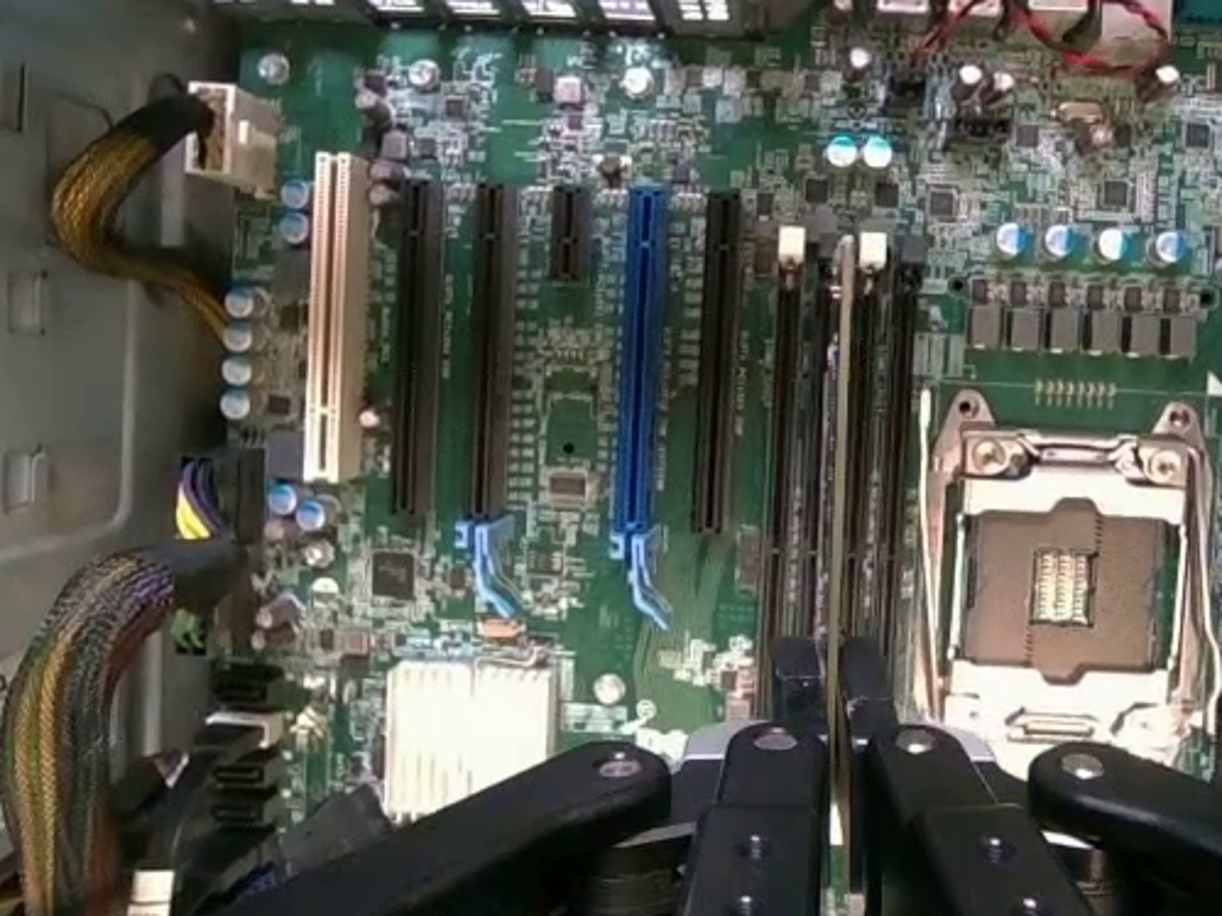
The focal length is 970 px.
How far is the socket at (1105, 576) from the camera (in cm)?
26.1
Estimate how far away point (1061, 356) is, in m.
0.256
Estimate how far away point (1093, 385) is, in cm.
25.6
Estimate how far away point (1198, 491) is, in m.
0.251
